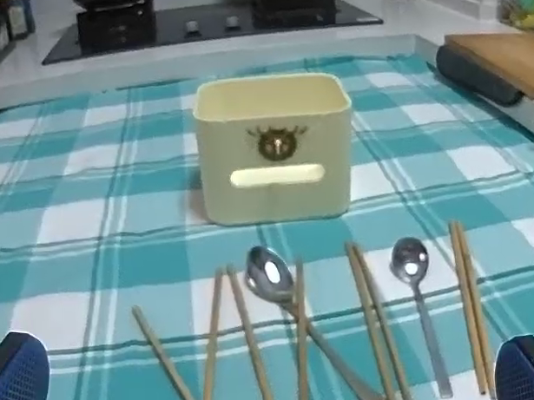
Q: From the camera's view, can you rule out the large spoon @ column 265, row 272 being to the right of the small spoon @ column 410, row 260?
A: yes
Q: If the arm must stay on the far side of the large spoon @ column 265, row 272 from the small spoon @ column 410, row 260, which side of the large spoon @ column 265, row 272 should it be on, left or right?
A: left
